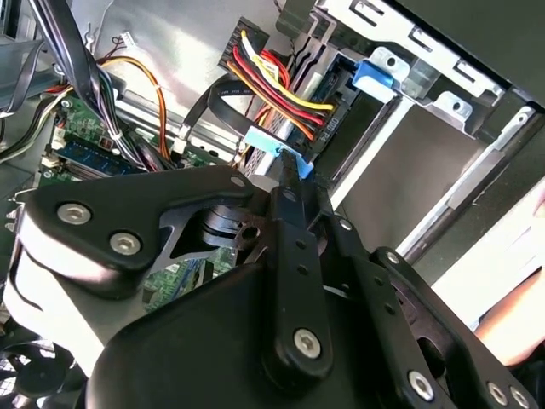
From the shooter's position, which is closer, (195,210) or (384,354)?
(384,354)

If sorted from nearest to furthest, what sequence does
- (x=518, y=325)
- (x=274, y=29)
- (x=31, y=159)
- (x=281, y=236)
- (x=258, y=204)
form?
(x=281, y=236), (x=258, y=204), (x=274, y=29), (x=31, y=159), (x=518, y=325)

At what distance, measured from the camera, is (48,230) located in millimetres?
66

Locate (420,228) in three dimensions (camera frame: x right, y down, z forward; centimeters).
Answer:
(7.2, 1.2, 16.3)

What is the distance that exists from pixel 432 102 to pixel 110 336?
0.473 ft

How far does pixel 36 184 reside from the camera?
31.7 centimetres

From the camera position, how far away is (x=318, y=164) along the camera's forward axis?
0.528ft

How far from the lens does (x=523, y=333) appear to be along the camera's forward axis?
434 mm

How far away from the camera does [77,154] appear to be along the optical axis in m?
0.274

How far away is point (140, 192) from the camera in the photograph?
87 millimetres

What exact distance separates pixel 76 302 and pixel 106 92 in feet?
0.589

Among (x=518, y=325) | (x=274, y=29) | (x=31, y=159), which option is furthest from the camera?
(x=518, y=325)

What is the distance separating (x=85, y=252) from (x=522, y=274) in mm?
492

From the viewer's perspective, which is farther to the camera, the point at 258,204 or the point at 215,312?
the point at 258,204

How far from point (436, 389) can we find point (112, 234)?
7.3 centimetres

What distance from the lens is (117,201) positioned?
8.1cm

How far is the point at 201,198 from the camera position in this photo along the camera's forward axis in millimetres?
96

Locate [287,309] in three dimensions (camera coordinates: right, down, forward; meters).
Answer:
(0.003, 0.022, 0.069)

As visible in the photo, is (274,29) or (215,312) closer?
(215,312)

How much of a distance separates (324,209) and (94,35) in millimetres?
192

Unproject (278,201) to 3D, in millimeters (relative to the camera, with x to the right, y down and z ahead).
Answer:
(2, 0, 111)

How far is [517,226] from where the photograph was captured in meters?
0.371

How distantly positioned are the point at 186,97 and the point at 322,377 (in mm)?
274
